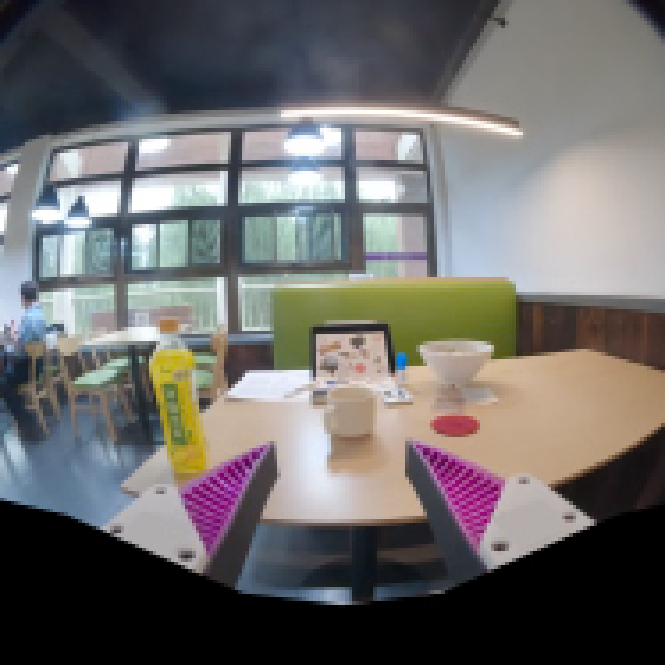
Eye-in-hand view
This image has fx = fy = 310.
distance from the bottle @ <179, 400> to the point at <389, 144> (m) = 3.71
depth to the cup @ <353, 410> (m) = 0.50
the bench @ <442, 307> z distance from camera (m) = 1.52
